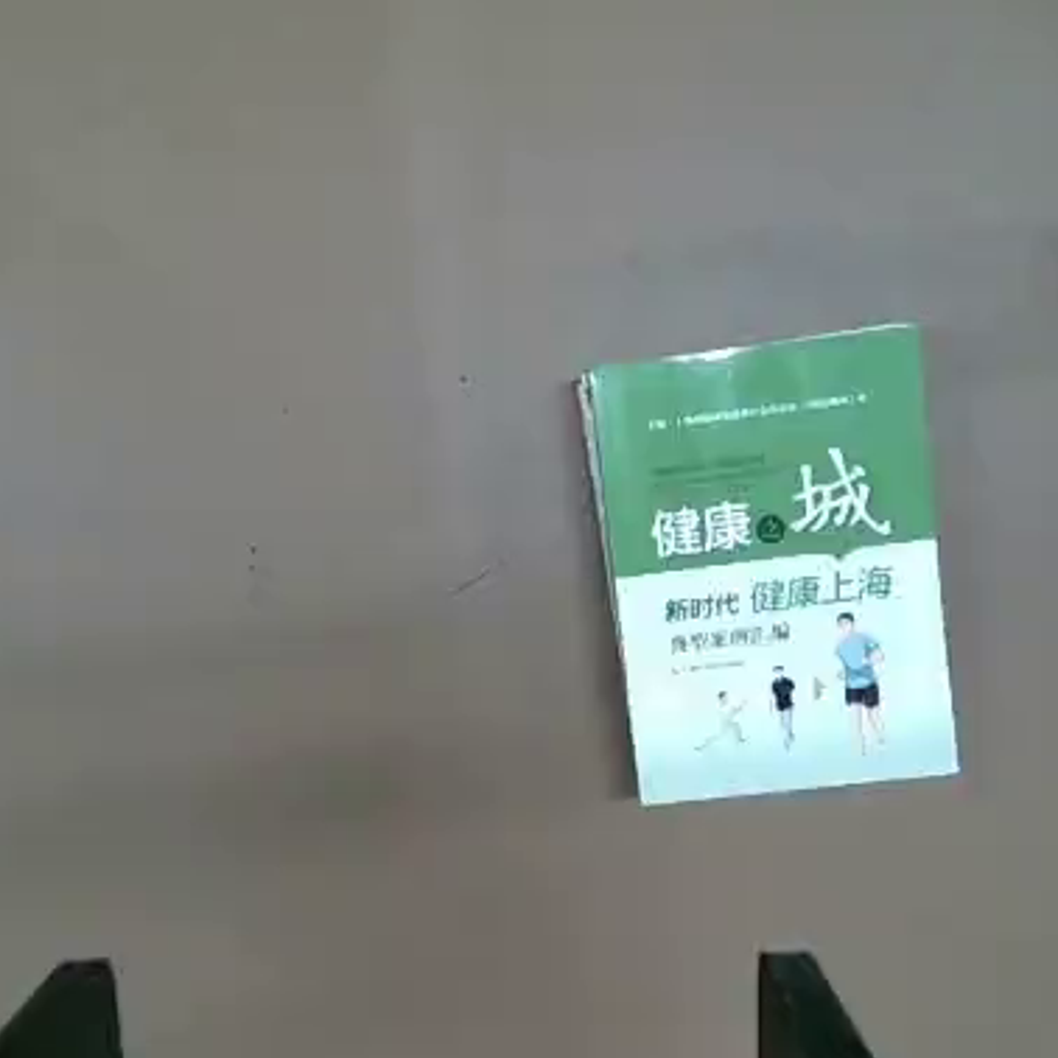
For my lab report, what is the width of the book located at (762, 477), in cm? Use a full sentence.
The book located at (762, 477) is roughly 17.5 centimeters across.

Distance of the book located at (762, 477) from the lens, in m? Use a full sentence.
From the lens, the book located at (762, 477) is about 0.574 meters away.

